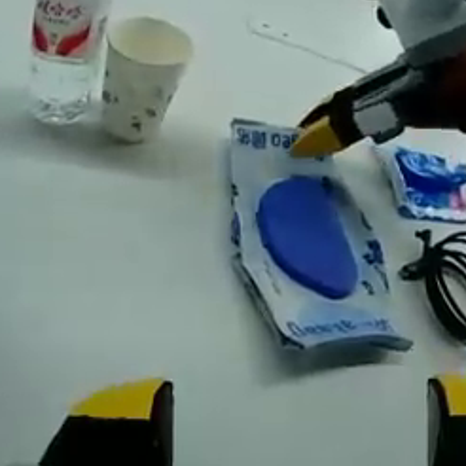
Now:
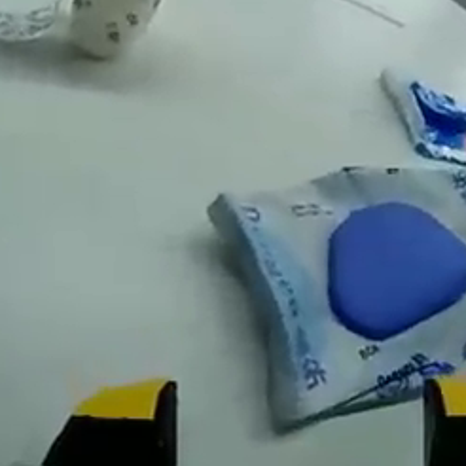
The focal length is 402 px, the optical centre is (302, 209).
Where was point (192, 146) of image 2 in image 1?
[200, 219]
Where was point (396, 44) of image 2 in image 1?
hidden
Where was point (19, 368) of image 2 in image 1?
[67, 380]
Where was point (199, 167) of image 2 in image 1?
[206, 236]
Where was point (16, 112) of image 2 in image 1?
[61, 189]
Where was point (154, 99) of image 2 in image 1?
[171, 179]
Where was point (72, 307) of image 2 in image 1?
[108, 339]
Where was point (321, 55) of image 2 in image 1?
hidden
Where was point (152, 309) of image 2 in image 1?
[166, 343]
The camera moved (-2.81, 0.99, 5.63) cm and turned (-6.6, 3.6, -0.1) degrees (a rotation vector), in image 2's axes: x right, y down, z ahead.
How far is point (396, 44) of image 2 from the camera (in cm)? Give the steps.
Same point in image 1: hidden, so can't triangulate
Depth by eye: about 50.2 cm
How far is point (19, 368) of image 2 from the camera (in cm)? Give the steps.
Same point in image 1: (67, 380)
Lens distortion: too large to triangulate
Depth by eye: about 11.1 cm
